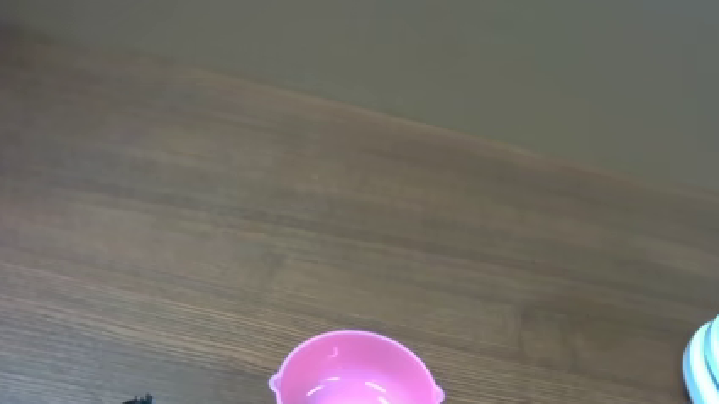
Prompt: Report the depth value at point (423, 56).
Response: Roughly 0.573 m from the viewpoint.

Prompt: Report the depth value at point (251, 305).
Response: Roughly 0.328 m from the viewpoint.

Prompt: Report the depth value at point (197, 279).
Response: Roughly 0.340 m from the viewpoint.

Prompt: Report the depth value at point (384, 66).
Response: Roughly 0.586 m from the viewpoint.

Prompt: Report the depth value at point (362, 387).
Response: Roughly 0.276 m from the viewpoint.

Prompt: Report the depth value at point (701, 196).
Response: Roughly 0.569 m from the viewpoint.

